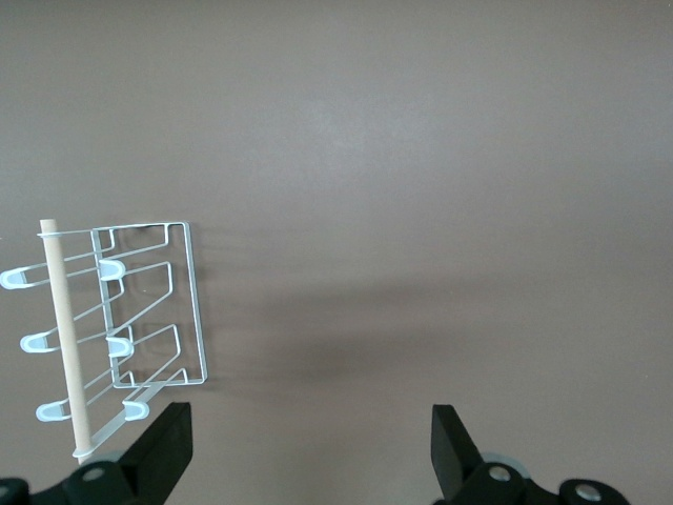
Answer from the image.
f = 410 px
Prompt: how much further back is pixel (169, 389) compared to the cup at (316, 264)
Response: I don't see the cup anywhere in the frame.

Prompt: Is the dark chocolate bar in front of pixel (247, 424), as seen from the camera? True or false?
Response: I don't see the dark chocolate bar anywhere in the frame.

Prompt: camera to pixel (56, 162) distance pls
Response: approximately 54.3 cm

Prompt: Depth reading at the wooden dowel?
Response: approximately 39.2 cm

